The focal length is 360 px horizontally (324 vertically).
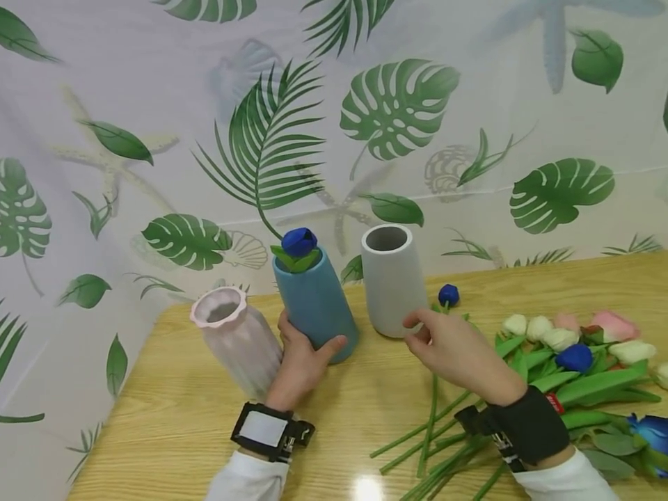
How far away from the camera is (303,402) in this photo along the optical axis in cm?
52.5

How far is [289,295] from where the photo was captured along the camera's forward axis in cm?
47.6

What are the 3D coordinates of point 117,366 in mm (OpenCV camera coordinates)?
(-361, 214, 597)

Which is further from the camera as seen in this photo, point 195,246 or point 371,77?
point 195,246

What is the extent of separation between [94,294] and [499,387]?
1.869 ft

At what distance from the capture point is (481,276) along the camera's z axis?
0.654 meters

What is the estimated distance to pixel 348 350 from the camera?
1.808 ft

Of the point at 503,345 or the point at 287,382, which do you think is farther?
the point at 503,345

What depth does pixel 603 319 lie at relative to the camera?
492mm

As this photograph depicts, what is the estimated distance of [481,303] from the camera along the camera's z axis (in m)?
0.604

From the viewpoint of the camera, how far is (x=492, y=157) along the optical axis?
0.488m

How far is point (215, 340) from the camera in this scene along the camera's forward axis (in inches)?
16.73

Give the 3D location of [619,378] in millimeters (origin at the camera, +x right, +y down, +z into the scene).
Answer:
(336, 166, 428)

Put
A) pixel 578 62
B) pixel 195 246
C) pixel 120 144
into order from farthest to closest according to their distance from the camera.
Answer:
pixel 195 246, pixel 120 144, pixel 578 62

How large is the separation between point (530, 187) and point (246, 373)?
491 millimetres

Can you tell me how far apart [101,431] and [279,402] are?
0.334 meters

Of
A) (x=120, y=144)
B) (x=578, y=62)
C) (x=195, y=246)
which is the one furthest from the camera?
(x=195, y=246)

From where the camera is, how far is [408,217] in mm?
566

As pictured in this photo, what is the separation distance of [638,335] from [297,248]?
0.470 metres

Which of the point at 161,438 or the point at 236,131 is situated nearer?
the point at 236,131

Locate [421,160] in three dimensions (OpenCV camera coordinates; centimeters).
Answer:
(12.1, -13.7, 49.9)

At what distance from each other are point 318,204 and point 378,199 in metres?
0.092

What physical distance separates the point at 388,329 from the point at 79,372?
45.4 cm
